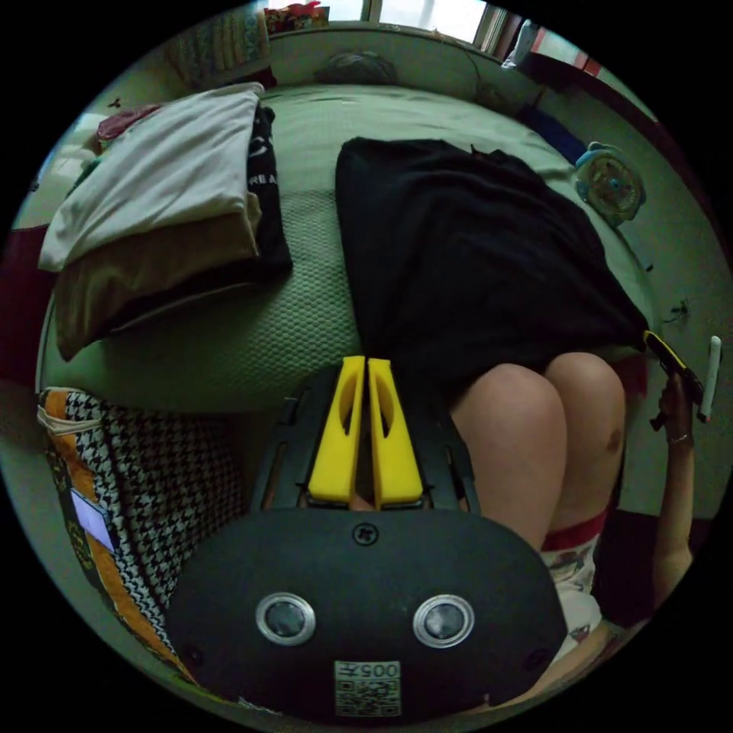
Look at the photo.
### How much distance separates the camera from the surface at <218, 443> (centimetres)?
57.8cm

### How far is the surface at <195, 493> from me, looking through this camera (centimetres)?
41.8cm

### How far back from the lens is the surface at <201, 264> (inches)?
6.8in

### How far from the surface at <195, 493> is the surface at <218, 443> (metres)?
0.191m

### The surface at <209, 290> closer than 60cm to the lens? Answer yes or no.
yes

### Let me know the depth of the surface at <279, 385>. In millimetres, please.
278mm

